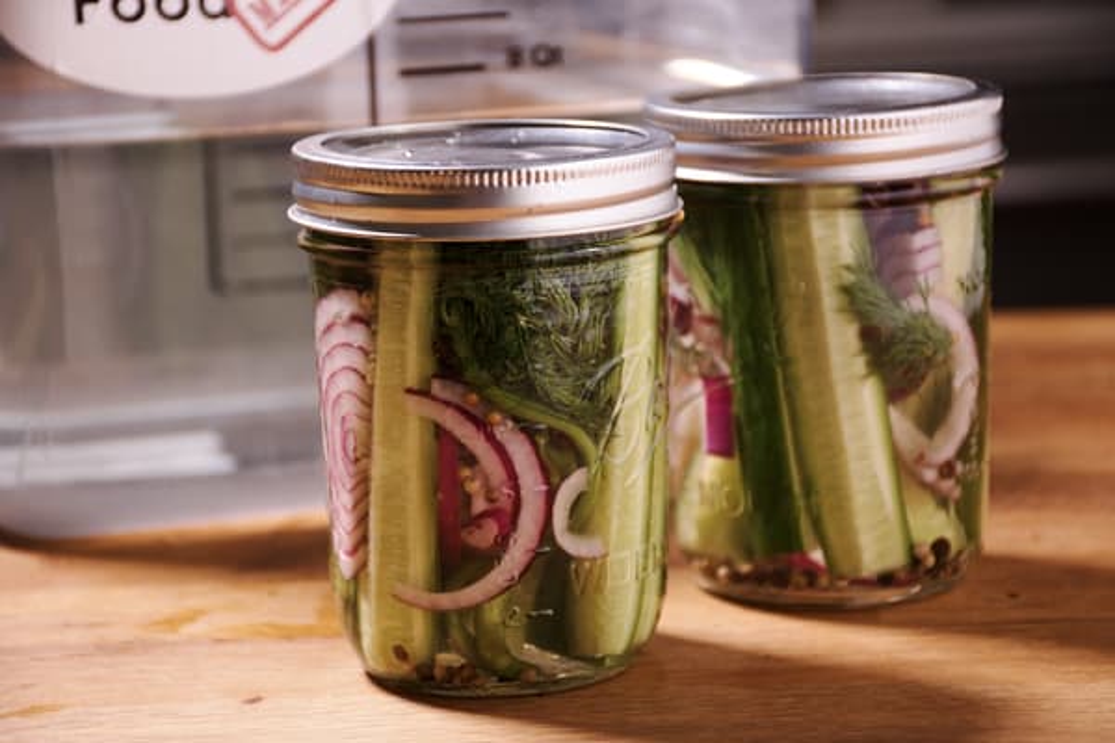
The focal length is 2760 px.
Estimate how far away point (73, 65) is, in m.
0.752
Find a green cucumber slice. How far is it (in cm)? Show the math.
Location: (402, 476)
Opposite edges: (394, 673), (413, 249)
Span in the image = √((413 - 394)² + (673 - 249)²) = 424 px
Physical span ≈ 9.9 cm
Distance from the camera = focal length · physical span / span in the image = 2760 · 9.9 / 424 = 64.4 cm
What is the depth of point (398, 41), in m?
0.786
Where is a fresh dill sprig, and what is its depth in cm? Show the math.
Location: (539, 337)
Opposite edges: (445, 294), (617, 378)
Span in the image = √((617 - 445)² + (378 - 294)²) = 191 px
Physical span ≈ 4.4 cm
Distance from the camera = focal length · physical span / span in the image = 2760 · 4.4 / 191 = 63.6 cm
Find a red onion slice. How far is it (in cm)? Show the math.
Location: (344, 420)
Opposite edges: (341, 290), (352, 576)
Span in the image = √((352 - 341)² + (576 - 290)²) = 286 px
Physical span ≈ 6.8 cm
Distance from the camera = focal length · physical span / span in the image = 2760 · 6.8 / 286 = 65.6 cm
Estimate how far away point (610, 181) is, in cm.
63.7
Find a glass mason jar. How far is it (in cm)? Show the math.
Location: (491, 394)
Opposite edges: (485, 121), (502, 690)
Span in the image = √((502 - 485)² + (690 - 121)²) = 569 px
Physical span ≈ 13.3 cm
Distance from the camera = focal length · physical span / span in the image = 2760 · 13.3 / 569 = 64.5 cm
